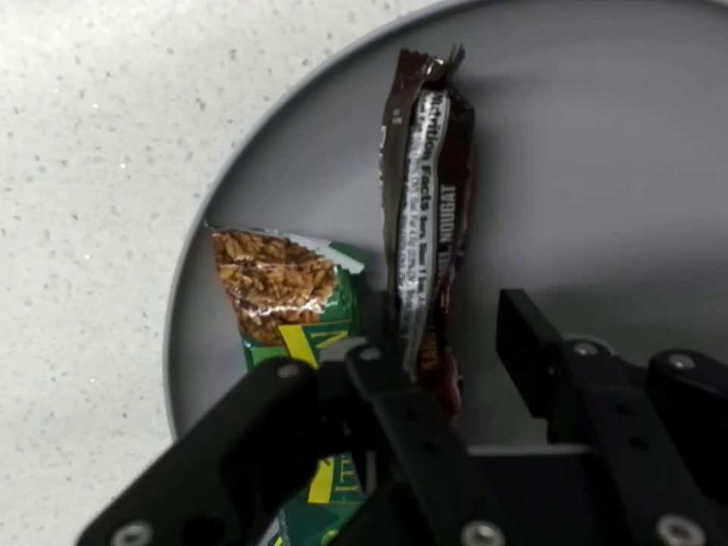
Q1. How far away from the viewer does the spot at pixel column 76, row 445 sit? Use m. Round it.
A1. 0.23 metres

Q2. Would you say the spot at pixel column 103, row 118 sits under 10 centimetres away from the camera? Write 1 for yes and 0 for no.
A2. 0

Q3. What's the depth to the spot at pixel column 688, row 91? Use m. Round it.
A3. 0.17 metres

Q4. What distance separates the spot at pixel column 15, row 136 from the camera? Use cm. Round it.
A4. 20 centimetres

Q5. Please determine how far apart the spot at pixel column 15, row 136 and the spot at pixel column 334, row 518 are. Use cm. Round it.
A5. 18 centimetres

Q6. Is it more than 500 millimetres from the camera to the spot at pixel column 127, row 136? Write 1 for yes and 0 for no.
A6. 0

